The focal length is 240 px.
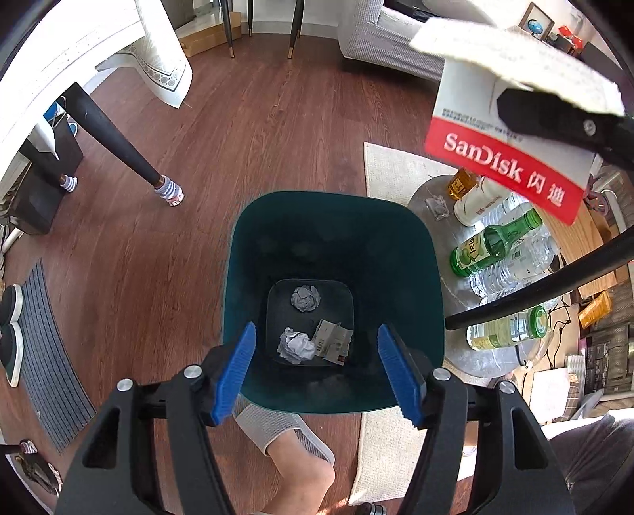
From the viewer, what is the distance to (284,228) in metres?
0.317

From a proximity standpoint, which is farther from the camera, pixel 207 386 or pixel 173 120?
pixel 173 120

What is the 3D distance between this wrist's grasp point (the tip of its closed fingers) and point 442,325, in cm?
16.7

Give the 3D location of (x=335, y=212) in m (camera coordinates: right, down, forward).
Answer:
(0.024, -0.060, 0.290)

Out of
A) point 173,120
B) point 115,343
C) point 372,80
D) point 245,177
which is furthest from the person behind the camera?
point 372,80

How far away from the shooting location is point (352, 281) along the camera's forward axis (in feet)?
1.611

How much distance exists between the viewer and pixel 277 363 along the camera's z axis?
439 millimetres

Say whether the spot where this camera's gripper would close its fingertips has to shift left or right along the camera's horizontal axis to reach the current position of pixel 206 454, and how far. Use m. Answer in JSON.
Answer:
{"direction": "left", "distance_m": 0.026}

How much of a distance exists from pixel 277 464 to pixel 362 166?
75.4 centimetres

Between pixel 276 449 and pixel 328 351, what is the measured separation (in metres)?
0.224

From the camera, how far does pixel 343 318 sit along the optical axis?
0.491m

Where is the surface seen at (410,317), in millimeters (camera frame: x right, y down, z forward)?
(123, 71, 292)

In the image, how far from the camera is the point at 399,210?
10.51 inches

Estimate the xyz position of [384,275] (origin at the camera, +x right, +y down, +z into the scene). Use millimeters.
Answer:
(110, 20, 372)

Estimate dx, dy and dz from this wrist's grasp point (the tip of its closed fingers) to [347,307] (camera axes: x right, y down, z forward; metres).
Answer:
(0.068, 0.058, 0.369)

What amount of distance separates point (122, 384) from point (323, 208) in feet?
0.849

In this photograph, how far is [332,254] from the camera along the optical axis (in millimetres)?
411

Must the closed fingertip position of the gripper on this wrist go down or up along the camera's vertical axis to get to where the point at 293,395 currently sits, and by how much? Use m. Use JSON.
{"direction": "down", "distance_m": 0.111}

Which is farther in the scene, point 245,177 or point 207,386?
point 245,177

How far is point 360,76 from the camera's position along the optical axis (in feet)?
2.806

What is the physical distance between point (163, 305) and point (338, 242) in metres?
0.401

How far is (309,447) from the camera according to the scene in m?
0.373

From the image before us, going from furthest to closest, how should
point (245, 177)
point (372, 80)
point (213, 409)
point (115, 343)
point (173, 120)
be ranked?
point (372, 80), point (173, 120), point (245, 177), point (115, 343), point (213, 409)

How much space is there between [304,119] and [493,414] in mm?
825

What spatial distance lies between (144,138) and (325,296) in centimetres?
79.8

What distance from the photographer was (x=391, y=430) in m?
0.423

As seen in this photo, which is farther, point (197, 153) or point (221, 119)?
point (221, 119)
